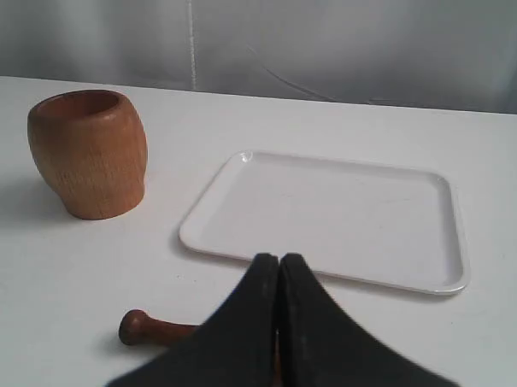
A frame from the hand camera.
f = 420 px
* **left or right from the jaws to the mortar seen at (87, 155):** left
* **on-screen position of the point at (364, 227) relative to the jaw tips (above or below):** above
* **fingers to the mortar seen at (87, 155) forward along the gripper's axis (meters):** 0.274
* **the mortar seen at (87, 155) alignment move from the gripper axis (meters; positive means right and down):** -0.167, 0.033
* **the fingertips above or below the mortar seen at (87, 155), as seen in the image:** below
